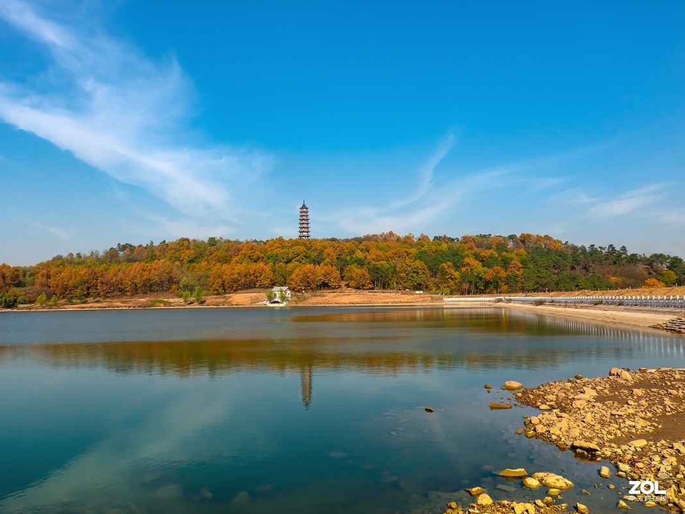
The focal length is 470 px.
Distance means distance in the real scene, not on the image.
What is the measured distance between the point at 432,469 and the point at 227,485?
17.3 ft

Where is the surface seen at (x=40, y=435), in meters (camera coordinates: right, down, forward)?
(-10.55, 6.25, 16.16)

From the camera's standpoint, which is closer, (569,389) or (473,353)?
(569,389)

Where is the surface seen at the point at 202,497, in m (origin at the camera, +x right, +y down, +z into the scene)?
(-3.32, 5.70, 11.02)

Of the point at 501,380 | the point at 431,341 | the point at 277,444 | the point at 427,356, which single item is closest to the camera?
the point at 277,444

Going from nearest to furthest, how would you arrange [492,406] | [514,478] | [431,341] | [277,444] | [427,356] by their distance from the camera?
[514,478] → [277,444] → [492,406] → [427,356] → [431,341]

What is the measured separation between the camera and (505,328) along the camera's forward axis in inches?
2016

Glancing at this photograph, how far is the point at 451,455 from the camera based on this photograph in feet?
43.3

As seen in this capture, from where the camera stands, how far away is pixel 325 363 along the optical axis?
1169 inches

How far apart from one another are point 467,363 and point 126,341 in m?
33.9

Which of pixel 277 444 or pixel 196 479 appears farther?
pixel 277 444

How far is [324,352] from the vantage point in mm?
34475

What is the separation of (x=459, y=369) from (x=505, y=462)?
1432 cm

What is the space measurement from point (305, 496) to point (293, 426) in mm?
5715

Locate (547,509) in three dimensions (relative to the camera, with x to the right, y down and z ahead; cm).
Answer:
(417, 517, 963)

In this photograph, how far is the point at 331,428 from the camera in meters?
16.4

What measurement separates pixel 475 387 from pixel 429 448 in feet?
29.0

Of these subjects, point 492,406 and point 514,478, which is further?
point 492,406

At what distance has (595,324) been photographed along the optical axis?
55.1m

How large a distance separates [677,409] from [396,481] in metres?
10.6

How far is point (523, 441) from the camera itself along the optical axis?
14.2 m

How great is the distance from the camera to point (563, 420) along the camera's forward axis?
49.8 feet

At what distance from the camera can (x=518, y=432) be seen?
15.0 metres
